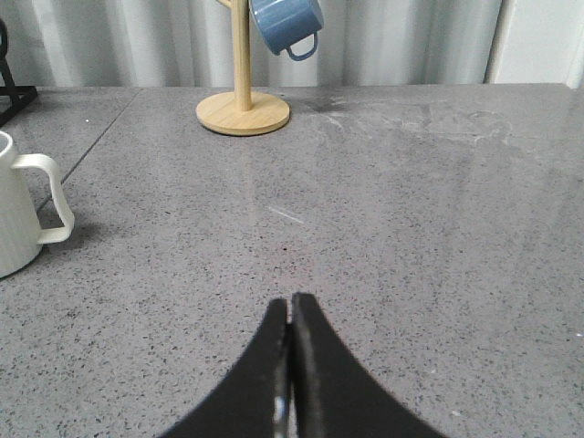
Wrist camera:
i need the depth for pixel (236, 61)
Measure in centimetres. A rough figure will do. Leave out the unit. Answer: 57
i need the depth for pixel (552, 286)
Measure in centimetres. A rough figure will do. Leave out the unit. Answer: 34
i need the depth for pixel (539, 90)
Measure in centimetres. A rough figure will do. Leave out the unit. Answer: 70
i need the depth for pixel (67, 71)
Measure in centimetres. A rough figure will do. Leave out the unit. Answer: 73
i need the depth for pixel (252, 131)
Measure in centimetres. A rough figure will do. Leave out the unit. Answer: 56
